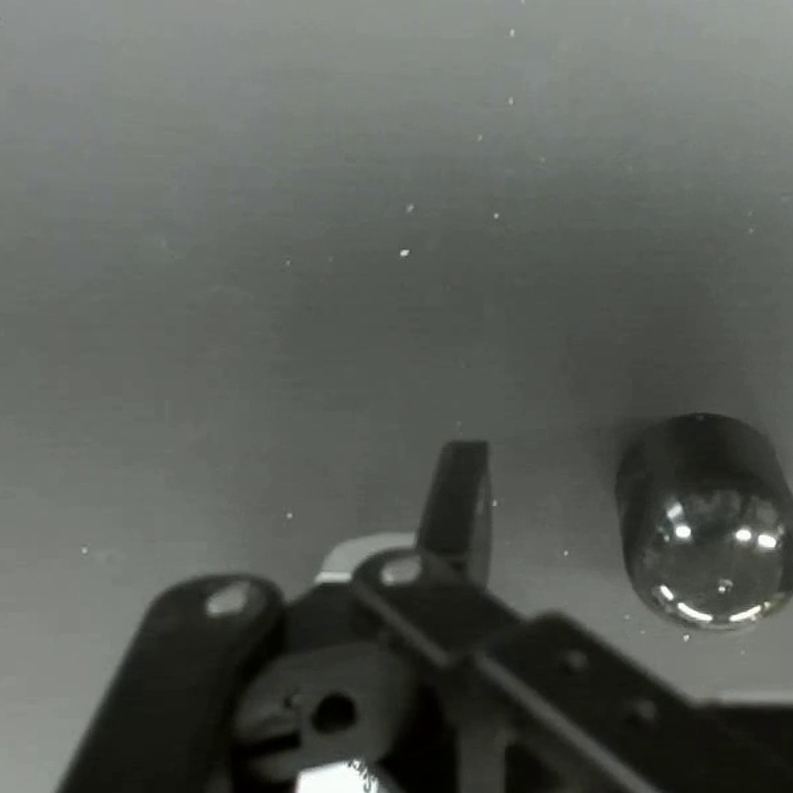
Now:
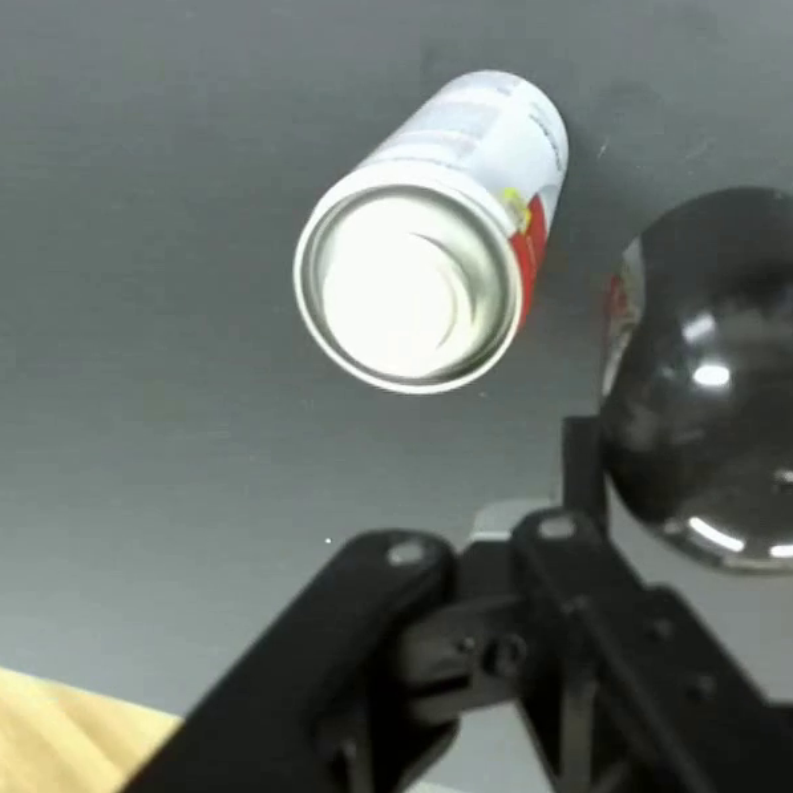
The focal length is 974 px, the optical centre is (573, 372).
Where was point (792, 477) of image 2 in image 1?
moved
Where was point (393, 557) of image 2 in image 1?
on the gripper
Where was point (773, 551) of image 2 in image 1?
moved
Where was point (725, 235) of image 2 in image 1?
moved
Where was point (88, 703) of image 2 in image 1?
out of view
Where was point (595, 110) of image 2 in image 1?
hidden
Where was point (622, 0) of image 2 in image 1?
hidden
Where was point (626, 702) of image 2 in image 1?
on the gripper
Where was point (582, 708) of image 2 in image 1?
on the gripper
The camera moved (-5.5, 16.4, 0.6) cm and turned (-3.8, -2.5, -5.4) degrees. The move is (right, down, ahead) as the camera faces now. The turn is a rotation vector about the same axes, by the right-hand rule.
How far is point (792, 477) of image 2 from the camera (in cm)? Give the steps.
In image 1: it moved, so can't triangulate
Depth ~ 13.8 cm
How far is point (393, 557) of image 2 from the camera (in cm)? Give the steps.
In image 1: it moves with the camera, so can't triangulate
Depth ~ 11.4 cm
